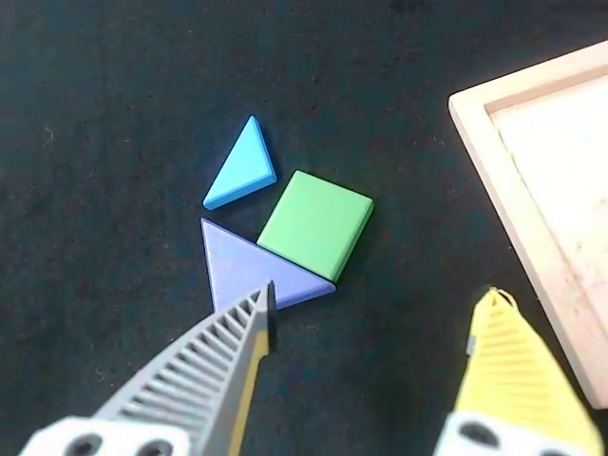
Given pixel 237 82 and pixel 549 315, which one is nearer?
pixel 549 315

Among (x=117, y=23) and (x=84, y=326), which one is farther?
(x=117, y=23)

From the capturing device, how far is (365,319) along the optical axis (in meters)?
0.155

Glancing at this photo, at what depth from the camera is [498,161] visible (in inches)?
6.16

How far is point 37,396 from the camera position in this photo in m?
0.181

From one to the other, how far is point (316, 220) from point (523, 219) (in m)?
0.071

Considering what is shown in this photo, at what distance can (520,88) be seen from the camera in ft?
0.542

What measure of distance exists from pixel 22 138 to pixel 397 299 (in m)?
0.223

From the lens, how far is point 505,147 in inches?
6.31

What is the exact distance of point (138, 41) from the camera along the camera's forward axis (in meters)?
0.247

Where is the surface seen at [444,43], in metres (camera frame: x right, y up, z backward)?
(0.065, 0.078, -0.188)

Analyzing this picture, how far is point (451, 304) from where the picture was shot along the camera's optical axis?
149 millimetres

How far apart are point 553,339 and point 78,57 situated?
0.906ft

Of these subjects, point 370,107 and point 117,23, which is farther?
point 117,23

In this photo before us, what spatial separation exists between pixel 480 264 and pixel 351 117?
81 millimetres

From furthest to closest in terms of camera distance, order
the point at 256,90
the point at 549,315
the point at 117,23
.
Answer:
the point at 117,23 > the point at 256,90 > the point at 549,315

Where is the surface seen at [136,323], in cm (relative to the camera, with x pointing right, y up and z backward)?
(-6.6, -4.2, -18.1)

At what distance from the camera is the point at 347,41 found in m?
0.204

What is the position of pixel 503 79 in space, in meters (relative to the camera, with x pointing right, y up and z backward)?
(0.081, 0.056, -0.168)

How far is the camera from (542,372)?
90 mm

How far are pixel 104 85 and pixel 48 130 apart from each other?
0.039 metres

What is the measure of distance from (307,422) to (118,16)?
24.8 centimetres

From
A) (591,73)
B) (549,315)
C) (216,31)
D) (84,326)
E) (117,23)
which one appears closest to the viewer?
(549,315)
